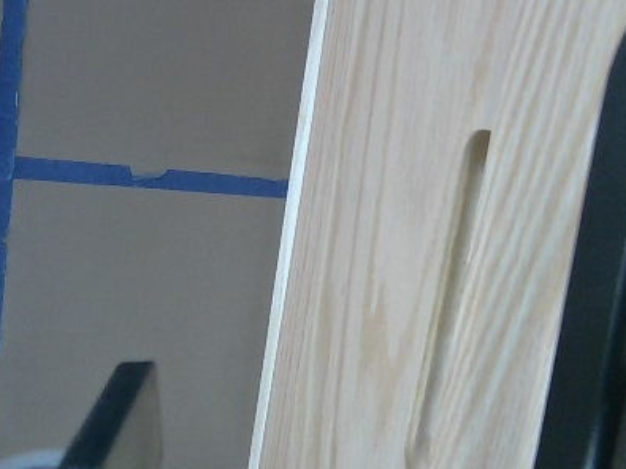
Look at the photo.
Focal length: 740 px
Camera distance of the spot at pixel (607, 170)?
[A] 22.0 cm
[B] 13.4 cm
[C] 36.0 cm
B
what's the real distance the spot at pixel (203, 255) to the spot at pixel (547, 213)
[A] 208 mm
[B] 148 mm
A
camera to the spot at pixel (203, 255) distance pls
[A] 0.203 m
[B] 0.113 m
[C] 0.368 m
C
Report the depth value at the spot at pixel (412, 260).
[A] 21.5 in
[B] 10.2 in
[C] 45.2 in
B
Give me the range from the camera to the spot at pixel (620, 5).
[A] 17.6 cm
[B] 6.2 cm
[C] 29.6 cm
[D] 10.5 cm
A
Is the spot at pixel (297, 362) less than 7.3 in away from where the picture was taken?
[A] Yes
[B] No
B
